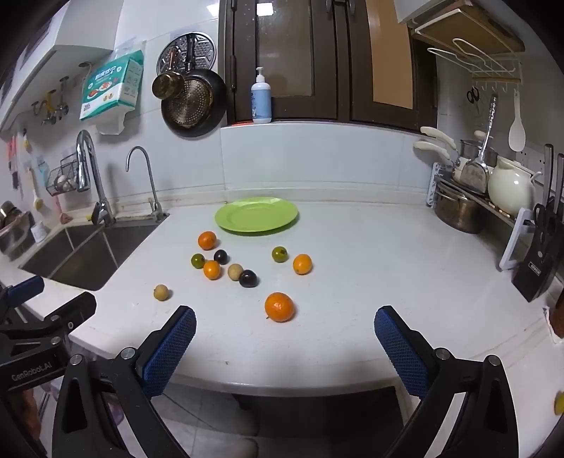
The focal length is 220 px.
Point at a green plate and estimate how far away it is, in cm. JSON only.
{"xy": [253, 214], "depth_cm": 58.7}
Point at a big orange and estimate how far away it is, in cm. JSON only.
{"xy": [279, 305], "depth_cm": 27.2}
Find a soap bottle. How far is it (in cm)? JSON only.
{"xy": [261, 105], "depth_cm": 54.2}
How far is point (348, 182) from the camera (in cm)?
65.2
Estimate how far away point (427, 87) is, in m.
0.499
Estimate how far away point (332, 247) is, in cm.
44.3
